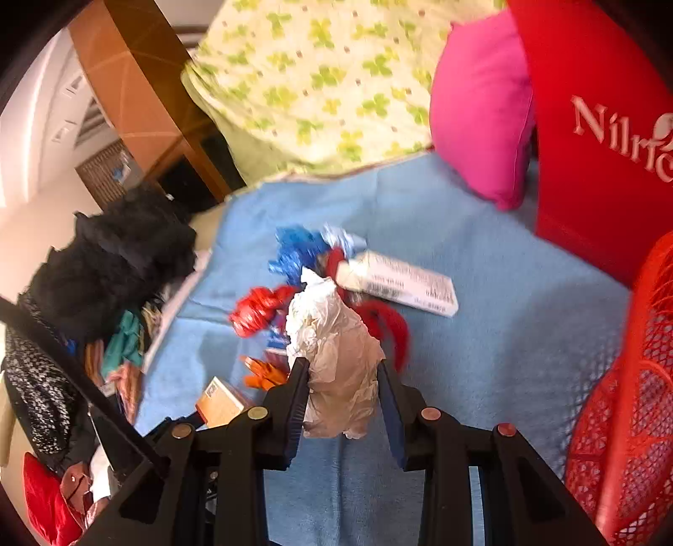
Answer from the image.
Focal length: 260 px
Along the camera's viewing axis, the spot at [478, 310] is 23.5 cm out.
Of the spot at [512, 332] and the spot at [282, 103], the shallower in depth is the spot at [512, 332].
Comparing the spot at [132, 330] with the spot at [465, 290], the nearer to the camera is the spot at [465, 290].
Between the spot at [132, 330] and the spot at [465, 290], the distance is 79.5 cm.
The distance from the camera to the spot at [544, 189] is 19.7 cm.
